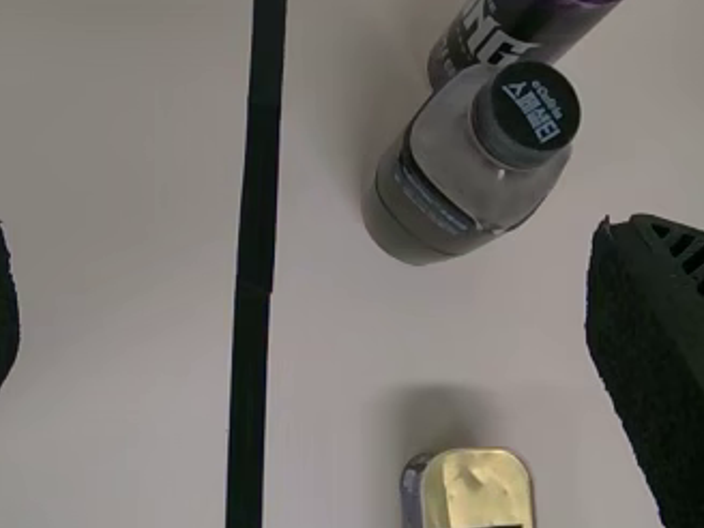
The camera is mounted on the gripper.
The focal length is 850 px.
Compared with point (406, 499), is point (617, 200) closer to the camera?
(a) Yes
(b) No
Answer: b
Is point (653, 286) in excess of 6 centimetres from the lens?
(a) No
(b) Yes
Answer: b
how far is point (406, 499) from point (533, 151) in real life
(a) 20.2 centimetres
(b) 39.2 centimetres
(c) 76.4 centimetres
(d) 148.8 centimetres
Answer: a
